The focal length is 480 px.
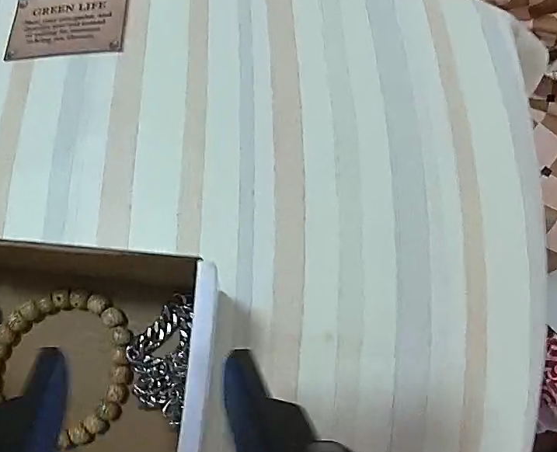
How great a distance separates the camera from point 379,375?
8.29 inches

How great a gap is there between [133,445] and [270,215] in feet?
0.40

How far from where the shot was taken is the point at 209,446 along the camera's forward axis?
0.20 meters

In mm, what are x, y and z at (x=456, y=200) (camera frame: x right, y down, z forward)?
(93, -13, 235)

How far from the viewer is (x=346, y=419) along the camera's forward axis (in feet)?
0.67

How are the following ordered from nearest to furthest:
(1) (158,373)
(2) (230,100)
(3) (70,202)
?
(1) (158,373)
(3) (70,202)
(2) (230,100)

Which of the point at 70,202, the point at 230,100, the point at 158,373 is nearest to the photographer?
the point at 158,373

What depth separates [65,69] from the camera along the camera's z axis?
236mm

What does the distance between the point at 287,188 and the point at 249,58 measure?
2.93 inches

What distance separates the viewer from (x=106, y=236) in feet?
0.70

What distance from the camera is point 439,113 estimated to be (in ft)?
0.81

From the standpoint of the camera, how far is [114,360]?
196 mm

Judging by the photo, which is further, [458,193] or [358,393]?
[458,193]

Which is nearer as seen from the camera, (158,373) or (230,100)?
(158,373)

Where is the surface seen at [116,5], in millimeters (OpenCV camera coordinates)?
(-88, -132, 249)

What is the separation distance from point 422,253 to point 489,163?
6.7 cm

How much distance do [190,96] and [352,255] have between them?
11.2cm

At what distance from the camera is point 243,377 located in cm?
10.8

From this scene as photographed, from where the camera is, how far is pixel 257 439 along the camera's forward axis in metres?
0.09

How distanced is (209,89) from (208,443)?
0.17 metres

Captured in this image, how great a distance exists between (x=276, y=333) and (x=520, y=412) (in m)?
0.14

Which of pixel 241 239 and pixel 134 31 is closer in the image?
pixel 241 239

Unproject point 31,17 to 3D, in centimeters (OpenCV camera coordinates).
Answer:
(-14.2, -13.1, 24.4)
